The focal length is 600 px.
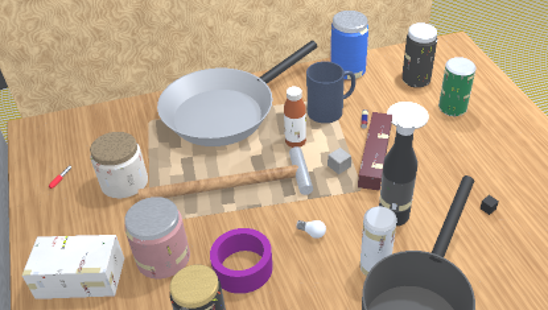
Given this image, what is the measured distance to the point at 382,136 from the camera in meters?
1.226

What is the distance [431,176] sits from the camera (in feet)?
3.894

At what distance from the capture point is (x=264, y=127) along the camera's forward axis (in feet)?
4.328

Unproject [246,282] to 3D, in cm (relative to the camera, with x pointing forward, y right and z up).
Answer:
(99.7, -4.3, -20.9)

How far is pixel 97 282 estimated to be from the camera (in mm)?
1006

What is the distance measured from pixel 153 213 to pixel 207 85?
0.483 m

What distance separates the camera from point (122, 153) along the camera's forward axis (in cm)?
112.9

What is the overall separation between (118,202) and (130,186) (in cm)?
4.1

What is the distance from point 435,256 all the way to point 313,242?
0.787 feet

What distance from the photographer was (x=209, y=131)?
1311 mm

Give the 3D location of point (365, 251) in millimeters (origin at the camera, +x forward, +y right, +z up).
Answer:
(981, 150, -159)

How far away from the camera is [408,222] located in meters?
1.104

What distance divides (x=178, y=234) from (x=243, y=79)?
0.501 metres

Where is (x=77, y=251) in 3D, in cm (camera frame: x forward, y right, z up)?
(102.0, -30.8, -15.4)

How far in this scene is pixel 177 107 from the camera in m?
1.372

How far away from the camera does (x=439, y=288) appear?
3.184ft
